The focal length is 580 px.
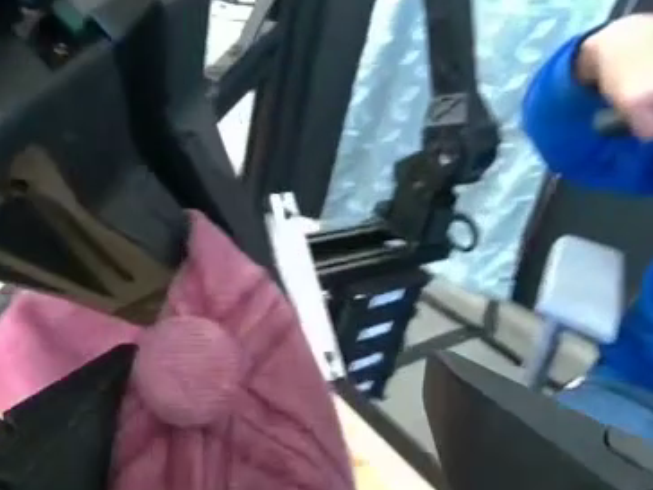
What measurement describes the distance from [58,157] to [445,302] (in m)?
2.349

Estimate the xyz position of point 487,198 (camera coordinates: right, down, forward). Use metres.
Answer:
(0.600, -0.174, 2.333)

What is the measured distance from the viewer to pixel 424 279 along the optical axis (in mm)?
660

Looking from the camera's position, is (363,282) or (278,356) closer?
(278,356)

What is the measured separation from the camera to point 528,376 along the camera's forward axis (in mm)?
1091

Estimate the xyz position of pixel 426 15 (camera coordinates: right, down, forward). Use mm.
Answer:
(94, -222, 594)

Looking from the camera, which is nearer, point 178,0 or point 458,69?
point 178,0

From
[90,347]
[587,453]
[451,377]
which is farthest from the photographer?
[90,347]

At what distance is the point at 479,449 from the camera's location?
9.0 cm

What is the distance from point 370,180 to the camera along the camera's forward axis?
2.603 meters

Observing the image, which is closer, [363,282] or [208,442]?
[208,442]

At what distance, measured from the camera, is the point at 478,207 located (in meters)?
2.366

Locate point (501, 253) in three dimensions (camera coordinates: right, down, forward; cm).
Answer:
(64.9, 3.8, 230.4)

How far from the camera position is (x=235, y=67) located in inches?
15.62

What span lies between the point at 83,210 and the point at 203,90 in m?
0.037

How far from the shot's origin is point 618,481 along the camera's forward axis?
0.066 meters

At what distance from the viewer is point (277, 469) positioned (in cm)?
9.0

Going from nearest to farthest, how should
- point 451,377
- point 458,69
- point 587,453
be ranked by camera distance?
point 587,453
point 451,377
point 458,69

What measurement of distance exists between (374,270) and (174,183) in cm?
51.0

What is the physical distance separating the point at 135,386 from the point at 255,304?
29mm

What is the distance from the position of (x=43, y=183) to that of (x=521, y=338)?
229.9 cm

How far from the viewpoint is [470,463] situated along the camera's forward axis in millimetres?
93

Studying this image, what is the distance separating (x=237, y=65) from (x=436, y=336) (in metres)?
1.839
